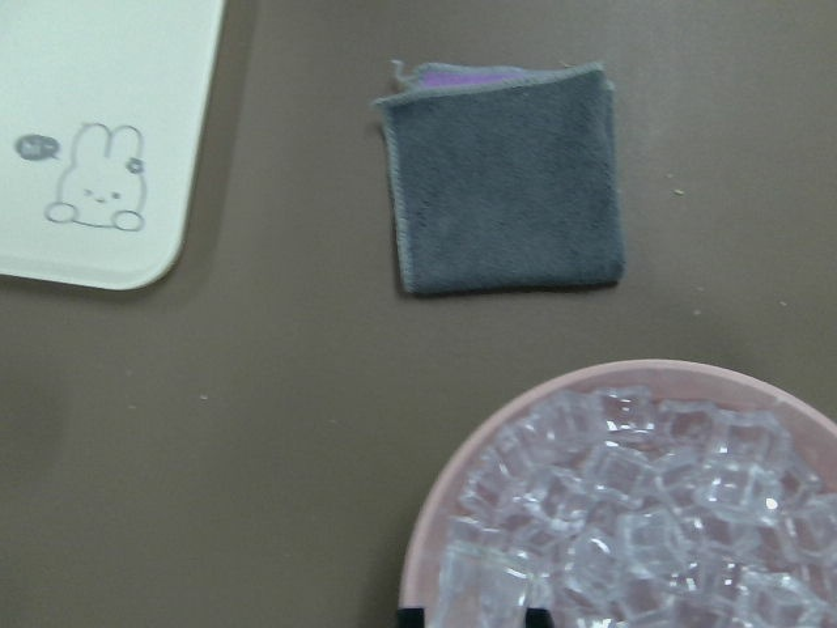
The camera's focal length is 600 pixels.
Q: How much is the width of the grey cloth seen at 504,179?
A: Around 12.3 centimeters, I'd say.
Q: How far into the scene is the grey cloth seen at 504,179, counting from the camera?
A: Around 33.8 centimeters.
